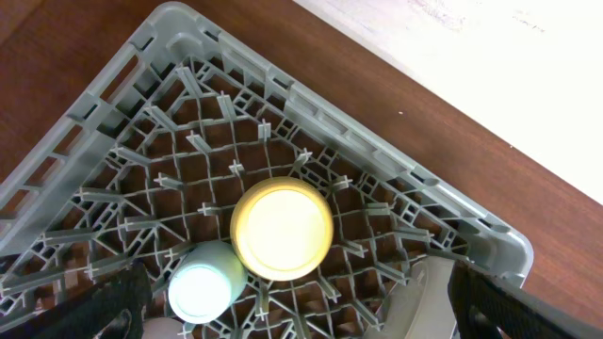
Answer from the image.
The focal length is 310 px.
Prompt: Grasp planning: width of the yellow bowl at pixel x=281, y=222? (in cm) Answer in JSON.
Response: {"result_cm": 10.5}

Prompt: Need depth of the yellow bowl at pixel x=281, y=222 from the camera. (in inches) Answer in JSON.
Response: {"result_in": 12.3}

